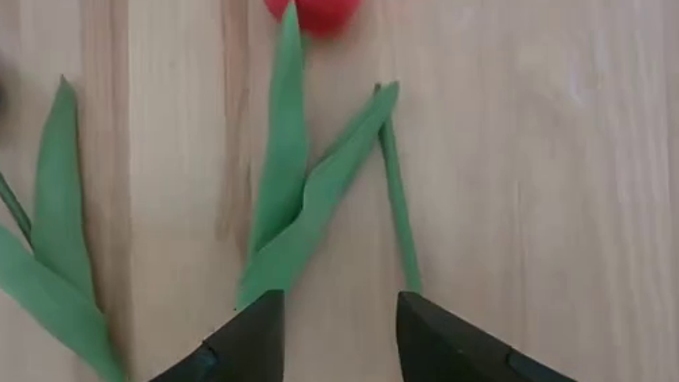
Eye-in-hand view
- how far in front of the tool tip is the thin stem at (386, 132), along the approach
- Around 5.9 centimeters
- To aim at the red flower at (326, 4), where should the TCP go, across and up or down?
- Left: 0.4 centimeters; up: 7.4 centimeters
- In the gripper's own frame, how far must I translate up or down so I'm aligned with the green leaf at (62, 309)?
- Down: 2.5 centimeters
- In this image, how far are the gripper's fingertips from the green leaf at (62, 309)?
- Around 10.8 centimeters
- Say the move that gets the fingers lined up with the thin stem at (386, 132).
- Right: 1.8 centimeters; up: 3.4 centimeters
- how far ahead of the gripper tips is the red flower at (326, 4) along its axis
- Around 5.6 centimeters
